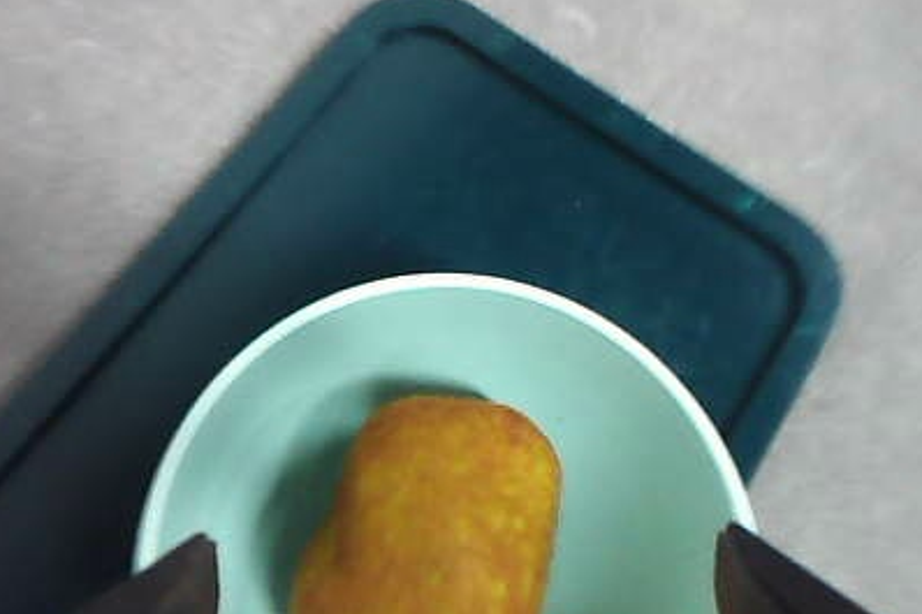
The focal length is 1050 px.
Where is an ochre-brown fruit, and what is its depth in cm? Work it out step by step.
Position in the image: (427, 557)
Opposite edges: (319, 531), (548, 588)
Size in the image = sqrt((548 - 319)^2 + (588 - 531)^2) = 236 px
Actual size: about 5.1 cm
Depth = focal length * actual size / size in the image = 1050 * 5.1 / 236 = 22.7 cm
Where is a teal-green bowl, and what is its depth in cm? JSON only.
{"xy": [652, 517], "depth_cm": 23.6}
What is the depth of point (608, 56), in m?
0.32
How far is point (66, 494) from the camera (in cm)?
25.3
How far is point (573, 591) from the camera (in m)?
0.25
